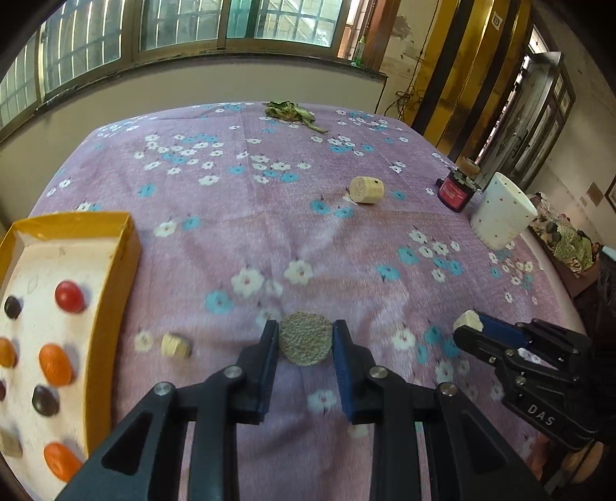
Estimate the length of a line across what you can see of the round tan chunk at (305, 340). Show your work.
Real span ≈ 2.7 cm
Edges: (305, 311), (305, 366)
Apparent span = 366 - 311 = 55 px
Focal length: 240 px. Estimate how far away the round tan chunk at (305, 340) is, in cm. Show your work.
Distance from the camera = focal length * real span / apparent span = 240 * 2.7 / 55 = 11.8 cm
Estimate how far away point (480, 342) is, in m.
0.125
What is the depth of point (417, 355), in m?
0.178
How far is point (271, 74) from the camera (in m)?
0.860
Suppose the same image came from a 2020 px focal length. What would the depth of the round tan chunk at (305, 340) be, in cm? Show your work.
Distance from the camera = focal length * real span / apparent span = 2020 * 2.7 / 55 = 99.2 cm
